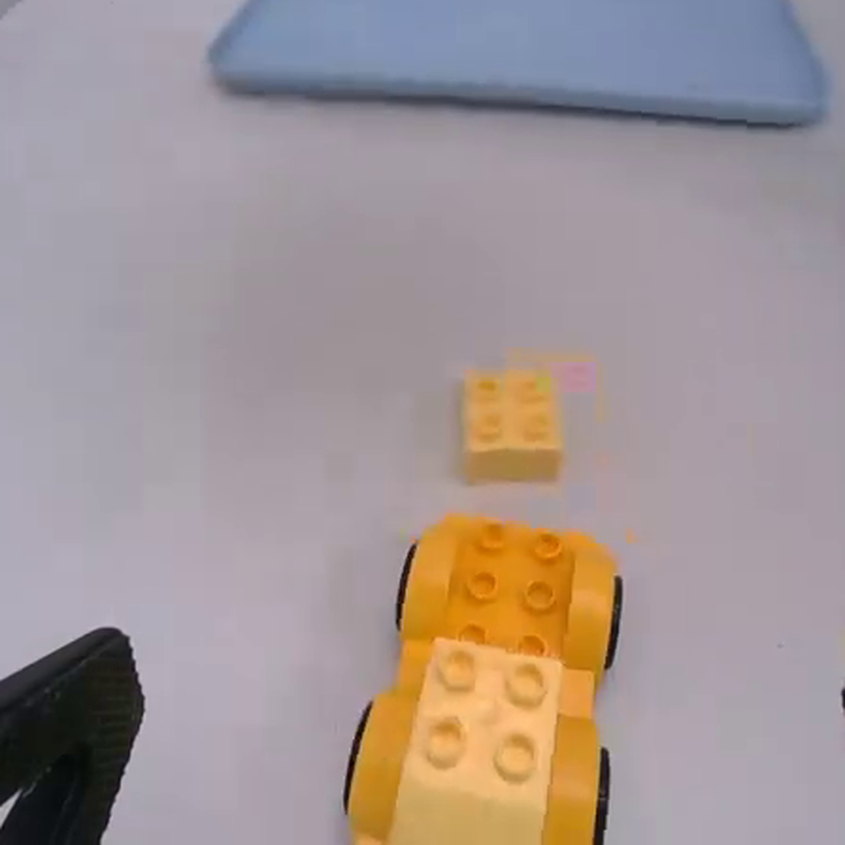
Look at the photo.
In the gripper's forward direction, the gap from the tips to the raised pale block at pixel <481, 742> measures 4 centimeters.
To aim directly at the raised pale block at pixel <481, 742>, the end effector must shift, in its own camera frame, down.
